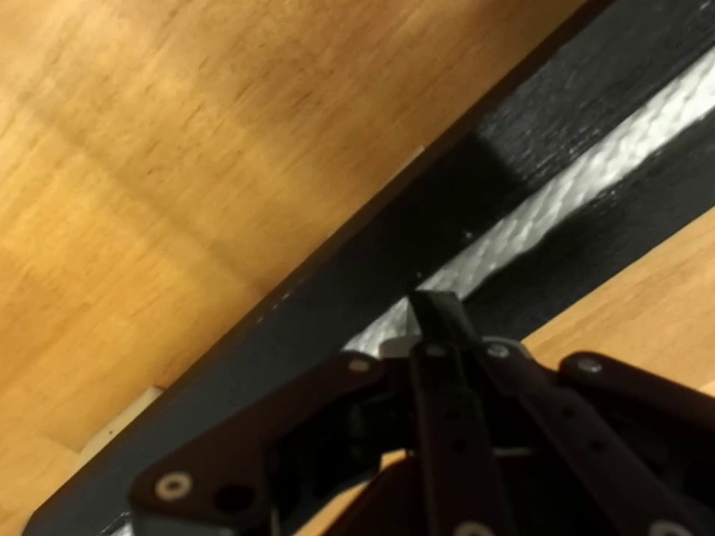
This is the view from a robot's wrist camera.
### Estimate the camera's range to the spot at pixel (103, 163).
roughly 20.3 centimeters

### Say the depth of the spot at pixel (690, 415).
roughly 10.5 centimeters

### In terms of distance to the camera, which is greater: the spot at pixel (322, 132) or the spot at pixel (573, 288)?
the spot at pixel (322, 132)

